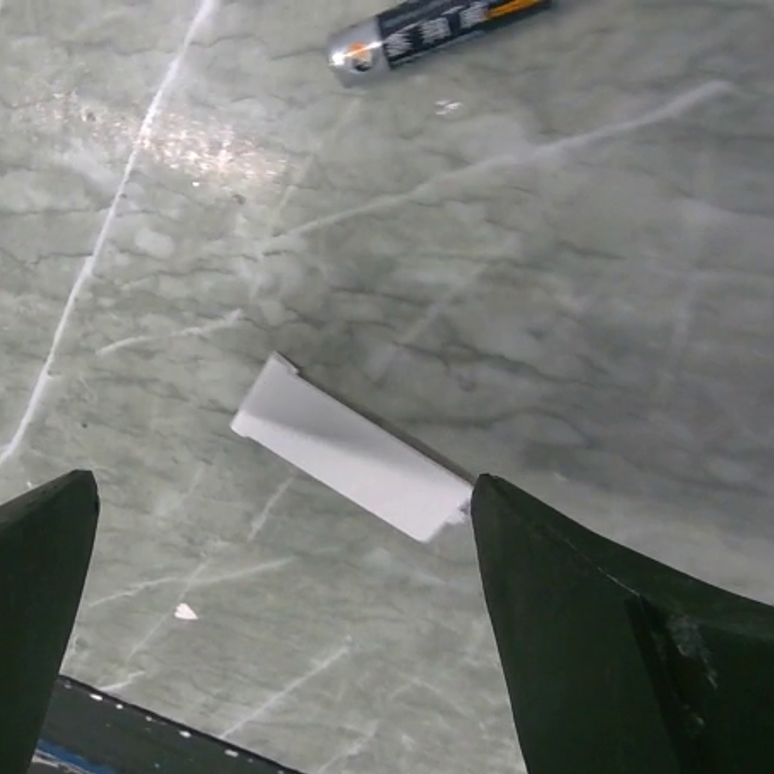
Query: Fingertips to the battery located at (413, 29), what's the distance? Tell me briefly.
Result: That's about 0.093 meters.
